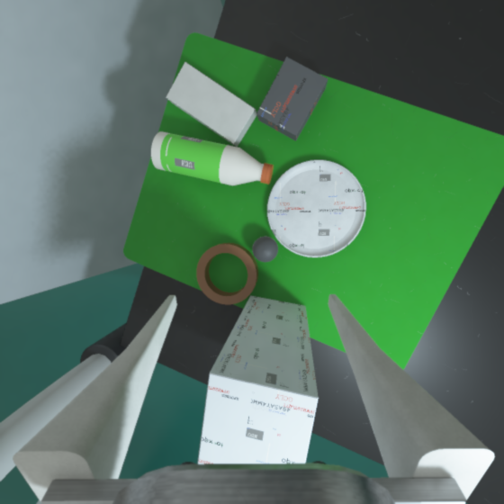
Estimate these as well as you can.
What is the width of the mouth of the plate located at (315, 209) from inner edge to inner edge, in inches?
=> 6.0
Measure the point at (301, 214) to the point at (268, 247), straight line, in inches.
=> 3.2
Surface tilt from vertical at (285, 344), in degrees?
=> 0
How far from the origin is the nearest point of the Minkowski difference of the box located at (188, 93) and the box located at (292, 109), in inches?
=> 0.3
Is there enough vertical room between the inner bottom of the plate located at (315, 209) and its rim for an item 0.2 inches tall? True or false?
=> True.
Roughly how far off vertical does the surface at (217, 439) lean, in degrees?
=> 90
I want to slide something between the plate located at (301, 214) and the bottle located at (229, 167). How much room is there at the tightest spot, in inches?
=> 0.4
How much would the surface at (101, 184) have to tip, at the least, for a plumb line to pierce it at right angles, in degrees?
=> 90
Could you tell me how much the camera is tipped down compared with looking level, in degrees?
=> 79
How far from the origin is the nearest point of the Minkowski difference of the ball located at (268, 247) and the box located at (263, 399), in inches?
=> 2.7
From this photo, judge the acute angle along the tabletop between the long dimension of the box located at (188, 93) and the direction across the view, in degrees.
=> 34
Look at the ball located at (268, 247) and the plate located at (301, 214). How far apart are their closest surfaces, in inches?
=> 0.2
